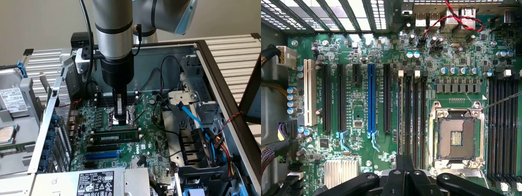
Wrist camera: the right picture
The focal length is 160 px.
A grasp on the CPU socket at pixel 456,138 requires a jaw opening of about 3.1 inches.
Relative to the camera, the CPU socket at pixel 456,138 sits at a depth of 8.7 inches.
